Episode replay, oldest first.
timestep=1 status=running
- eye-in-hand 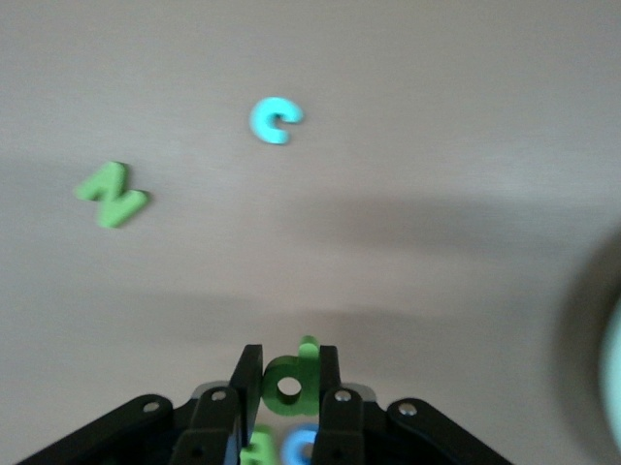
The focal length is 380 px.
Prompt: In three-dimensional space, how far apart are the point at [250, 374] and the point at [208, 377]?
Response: That's roughly 117 mm.

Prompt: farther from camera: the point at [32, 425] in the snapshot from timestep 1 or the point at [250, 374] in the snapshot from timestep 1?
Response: Probably the point at [32, 425] in the snapshot from timestep 1.

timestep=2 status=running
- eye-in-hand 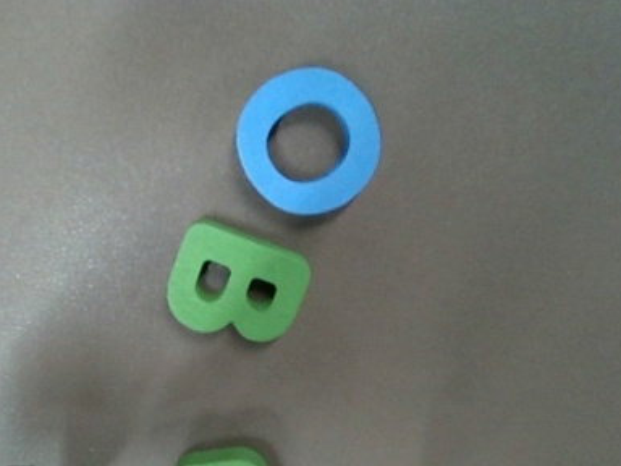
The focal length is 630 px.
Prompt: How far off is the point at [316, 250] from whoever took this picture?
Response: The point at [316, 250] sits about 154 mm away.

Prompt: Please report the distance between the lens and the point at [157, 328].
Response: Somewhere near 153 mm.

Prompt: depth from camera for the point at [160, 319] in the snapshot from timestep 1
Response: About 233 mm.

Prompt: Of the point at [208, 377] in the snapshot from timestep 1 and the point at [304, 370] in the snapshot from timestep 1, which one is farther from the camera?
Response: That would be the point at [208, 377] in the snapshot from timestep 1.

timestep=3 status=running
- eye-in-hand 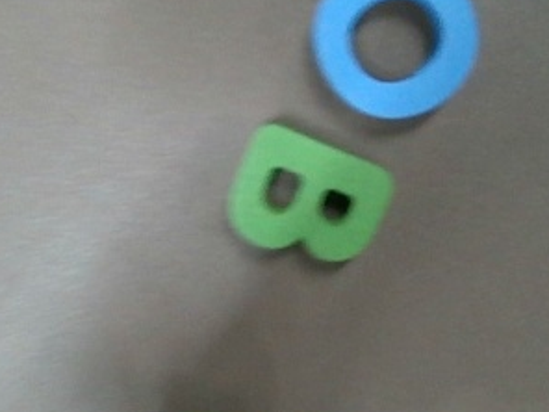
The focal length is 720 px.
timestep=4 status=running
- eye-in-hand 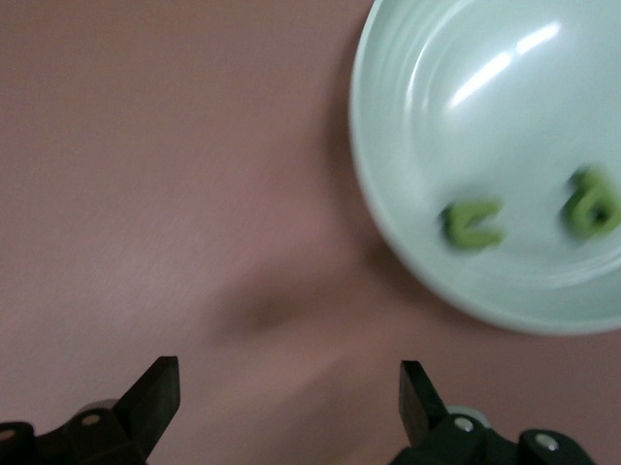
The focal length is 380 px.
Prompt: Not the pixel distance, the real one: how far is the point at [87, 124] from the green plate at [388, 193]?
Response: Somewhere around 156 mm.

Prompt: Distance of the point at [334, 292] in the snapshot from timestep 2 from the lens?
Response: It's about 156 mm away.

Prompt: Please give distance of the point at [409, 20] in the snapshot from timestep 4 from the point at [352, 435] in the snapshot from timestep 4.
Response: Around 213 mm.

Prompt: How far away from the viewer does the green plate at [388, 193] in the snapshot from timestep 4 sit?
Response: I'd say 184 mm.

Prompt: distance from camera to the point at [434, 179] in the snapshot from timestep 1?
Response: It's 218 mm away.

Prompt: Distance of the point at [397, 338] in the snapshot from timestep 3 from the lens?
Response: Somewhere near 161 mm.

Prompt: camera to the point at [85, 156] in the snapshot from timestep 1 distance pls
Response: Around 222 mm.

